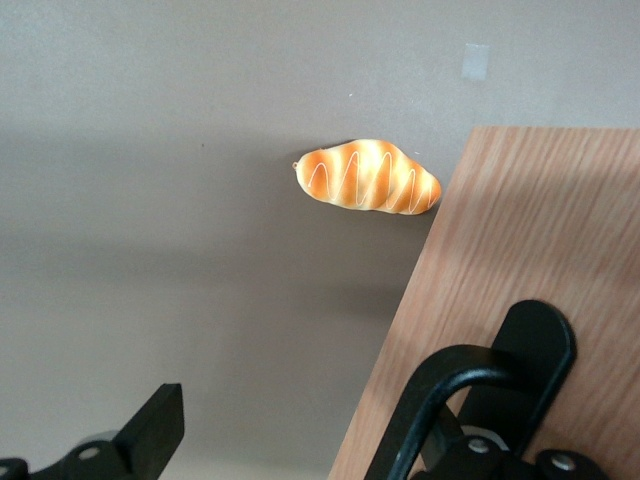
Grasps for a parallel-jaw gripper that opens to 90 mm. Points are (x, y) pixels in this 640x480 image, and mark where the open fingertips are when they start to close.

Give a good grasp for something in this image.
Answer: [[361, 218], [377, 127]]

